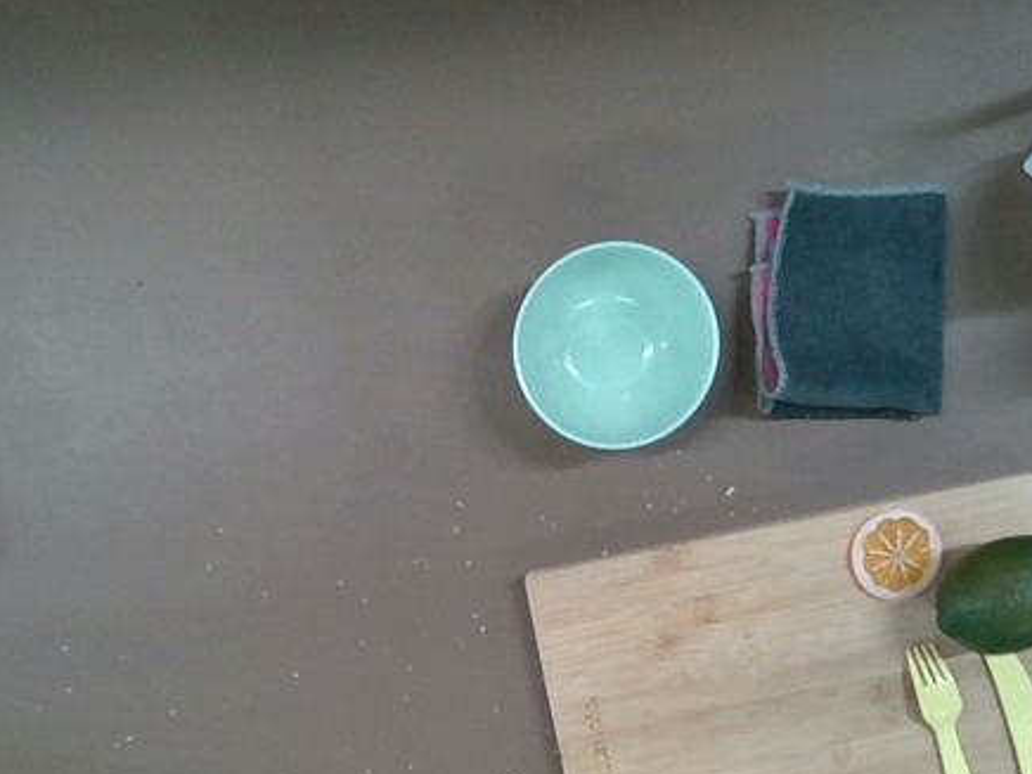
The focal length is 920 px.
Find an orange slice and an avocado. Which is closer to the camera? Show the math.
Orange slice: pixel (893, 547), depth: about 57.4 cm
Avocado: pixel (1009, 592), depth: about 52.1 cm
Comparison: 52.1 < 57.4
Closer to the camera: avocado
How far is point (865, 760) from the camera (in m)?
0.59
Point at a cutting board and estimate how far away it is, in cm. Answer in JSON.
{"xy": [737, 713], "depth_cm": 59.5}
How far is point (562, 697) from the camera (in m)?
0.60
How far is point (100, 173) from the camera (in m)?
0.59
